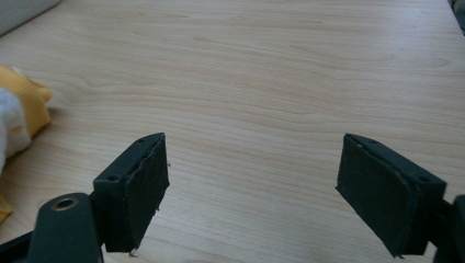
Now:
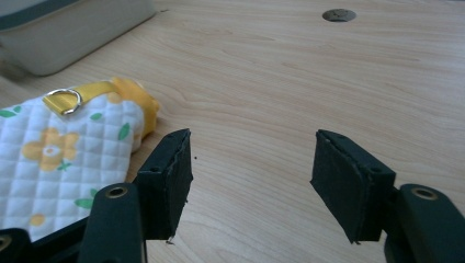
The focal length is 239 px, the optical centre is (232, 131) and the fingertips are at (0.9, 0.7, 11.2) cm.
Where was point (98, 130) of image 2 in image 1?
out of view
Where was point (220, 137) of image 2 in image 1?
[126, 118]
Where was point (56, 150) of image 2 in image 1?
out of view
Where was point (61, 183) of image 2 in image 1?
out of view
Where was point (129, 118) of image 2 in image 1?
[0, 108]
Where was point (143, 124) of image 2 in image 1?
[22, 114]
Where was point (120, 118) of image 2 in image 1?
out of view
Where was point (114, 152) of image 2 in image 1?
out of view
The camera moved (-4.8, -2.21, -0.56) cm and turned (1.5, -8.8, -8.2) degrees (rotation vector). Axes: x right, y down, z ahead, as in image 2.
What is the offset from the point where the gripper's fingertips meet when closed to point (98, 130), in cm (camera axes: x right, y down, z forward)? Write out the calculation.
Match in image 1: out of view, so can't triangulate
Depth by eye ≈ 17.1 cm
Right of the camera = (x - centre x) · depth / focal length = (98 - 232) · 17.1 / 239 = -9.6 cm
Down from the camera = (y - centre y) · depth / focal length = (130 - 131) · 17.1 / 239 = -0.1 cm
Offset = (right, down, depth) - fingertips = (-9.6, -0.1, 17.1) - (0.9, 0.7, 11.2) = (-10.5, -0.8, 5.9) cm
Between the fingers? no
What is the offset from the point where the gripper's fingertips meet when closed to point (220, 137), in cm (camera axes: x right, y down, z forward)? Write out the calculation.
Match in image 1: (126, 118)
Lens distortion: small
Without the rotation = (126, 118) rotated by (-1.5, 8.8, 8.2) degrees = (170, 113)
Parallax in x = 170 - 220 = -50 px
Pixels from centre = 170 - 232 = -62 px
Depth = (focal length · move right - pixels from centre · move ahead) / parallax = (239 · (-4.8) - (-62) · (-0.56)) / (-50) = (-1147.2 - 34.72) / (-50) = -1181.92 / (-50) = 23.6 cm
Right of the camera = (x - centre x) · depth / focal length = (220 - 232) · 23.6 / 239 = -1.2 cm
Down from the camera = (y - centre y) · depth / focal length = (137 - 131) · 23.6 / 239 = 0.6 cm
Offset = (right, down, depth) - fingertips = (-1.2, 0.6, 23.6) - (0.9, 0.7, 11.2) = (-2.1, -0.1, 12.4) cm
Between the fingers? no
